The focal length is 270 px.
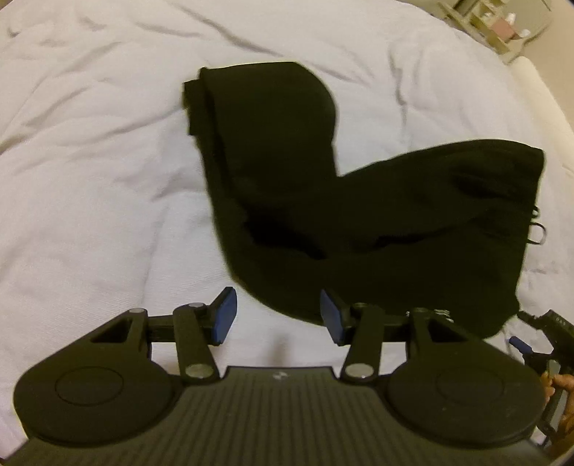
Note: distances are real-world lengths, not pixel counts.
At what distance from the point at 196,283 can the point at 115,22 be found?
0.404 meters

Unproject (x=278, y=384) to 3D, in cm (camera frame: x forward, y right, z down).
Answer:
(5.5, -0.2, 3.5)

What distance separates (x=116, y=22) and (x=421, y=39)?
2.139 ft

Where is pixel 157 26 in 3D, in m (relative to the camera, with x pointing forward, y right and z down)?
(0.275, -0.190, -0.304)

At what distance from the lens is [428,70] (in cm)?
42.0

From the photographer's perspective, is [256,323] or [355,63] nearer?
[256,323]

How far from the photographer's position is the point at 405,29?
1.629ft

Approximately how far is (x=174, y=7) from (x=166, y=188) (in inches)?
13.47

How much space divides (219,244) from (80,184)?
0.145 m

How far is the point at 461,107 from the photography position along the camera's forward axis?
0.382 m

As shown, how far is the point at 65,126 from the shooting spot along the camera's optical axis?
0.645 feet

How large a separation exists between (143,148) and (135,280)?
0.418ft

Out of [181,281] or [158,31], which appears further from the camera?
[158,31]

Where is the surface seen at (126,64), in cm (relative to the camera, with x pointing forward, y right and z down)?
(24.4, -20.1, -21.0)

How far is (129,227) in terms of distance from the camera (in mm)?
198

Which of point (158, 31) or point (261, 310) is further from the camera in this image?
point (158, 31)

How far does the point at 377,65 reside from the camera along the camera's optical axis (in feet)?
1.329

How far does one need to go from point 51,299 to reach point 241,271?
0.547 ft

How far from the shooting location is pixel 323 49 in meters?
0.368

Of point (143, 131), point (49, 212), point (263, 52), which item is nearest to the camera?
point (49, 212)

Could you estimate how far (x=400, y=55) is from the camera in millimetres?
446

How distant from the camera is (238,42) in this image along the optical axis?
1.030 feet

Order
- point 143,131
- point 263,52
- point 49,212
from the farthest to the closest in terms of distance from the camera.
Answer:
1. point 263,52
2. point 143,131
3. point 49,212
